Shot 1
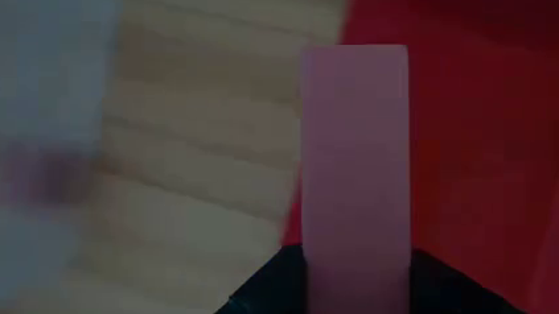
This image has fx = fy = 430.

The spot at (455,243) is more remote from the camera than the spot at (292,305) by 0.125 m.
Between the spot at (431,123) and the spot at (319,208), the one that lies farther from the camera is the spot at (431,123).
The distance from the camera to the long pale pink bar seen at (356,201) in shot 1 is 0.096 m.
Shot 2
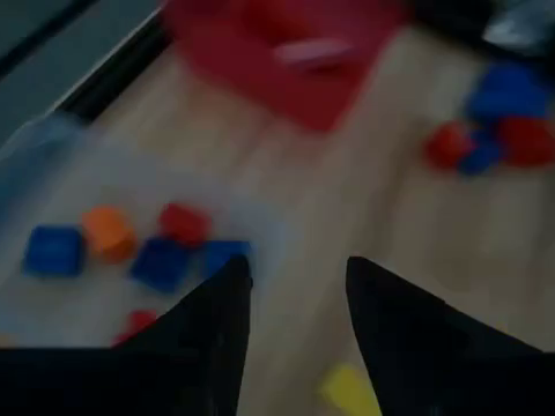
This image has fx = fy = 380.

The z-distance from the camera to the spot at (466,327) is 0.066 m.
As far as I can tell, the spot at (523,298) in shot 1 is 0.192 m from the camera.
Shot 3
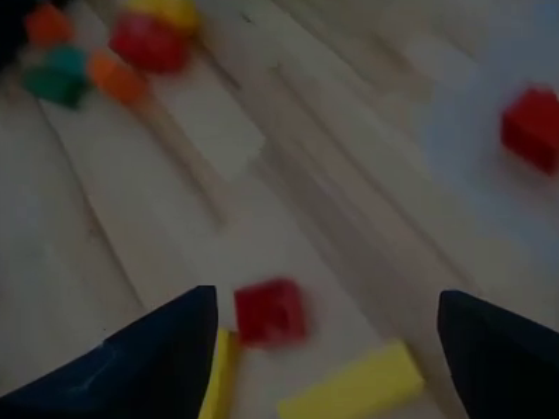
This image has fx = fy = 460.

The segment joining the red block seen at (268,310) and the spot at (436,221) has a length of 0.100 m.
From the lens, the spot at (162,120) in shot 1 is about 0.238 m away.
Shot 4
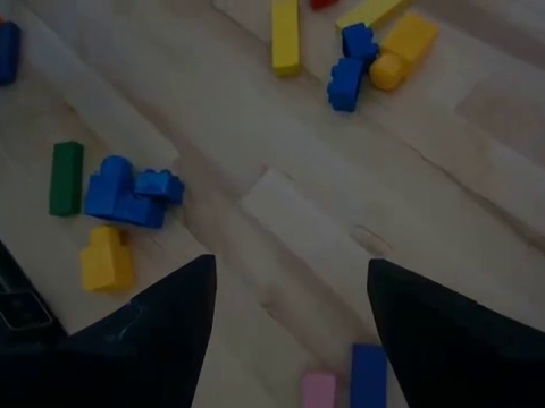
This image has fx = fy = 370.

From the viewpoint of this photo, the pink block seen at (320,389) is 0.272 m away.
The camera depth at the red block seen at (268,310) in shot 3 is 0.239 m.
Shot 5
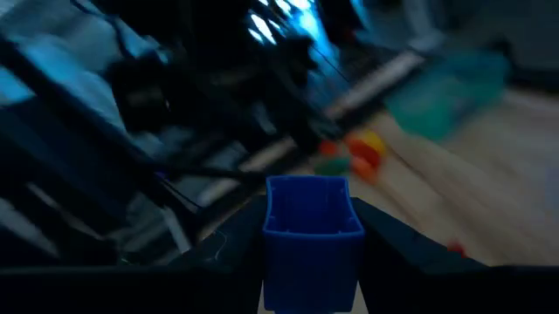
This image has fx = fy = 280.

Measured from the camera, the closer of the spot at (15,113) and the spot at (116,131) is the spot at (116,131).
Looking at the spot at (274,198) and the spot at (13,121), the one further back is the spot at (13,121).
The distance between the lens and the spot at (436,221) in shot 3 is 0.240 m.
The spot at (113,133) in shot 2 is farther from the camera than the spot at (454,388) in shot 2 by 0.257 m.
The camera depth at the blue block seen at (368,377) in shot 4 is 0.269 m.
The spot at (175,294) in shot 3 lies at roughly 0.296 m from the camera.
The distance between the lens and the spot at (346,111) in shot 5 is 0.753 m.
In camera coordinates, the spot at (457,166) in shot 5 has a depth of 0.449 m.
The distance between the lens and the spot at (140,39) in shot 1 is 0.245 m.
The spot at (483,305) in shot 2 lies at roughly 0.289 m from the camera.
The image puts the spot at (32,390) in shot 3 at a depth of 0.061 m.
